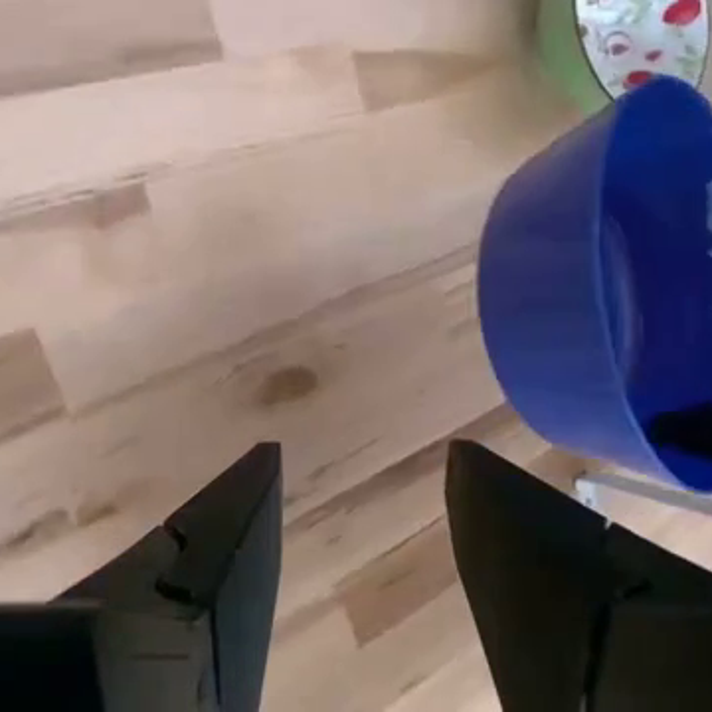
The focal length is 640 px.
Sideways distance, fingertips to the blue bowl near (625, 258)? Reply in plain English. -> Taken left-right from the claw, the blue bowl near (625, 258) is located 10.6 centimeters to the right.
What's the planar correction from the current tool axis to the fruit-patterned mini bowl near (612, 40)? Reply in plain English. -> To center the fruit-patterned mini bowl near (612, 40) on the tool axis, the gripper moves 18.3 centimeters to the right and 10.4 centimeters up.
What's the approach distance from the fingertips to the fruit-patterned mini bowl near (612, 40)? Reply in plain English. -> Moving straight along its axis, the tool tip reaches the level of the fruit-patterned mini bowl near (612, 40) after 36.1 centimeters.
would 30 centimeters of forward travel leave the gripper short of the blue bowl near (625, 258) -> no
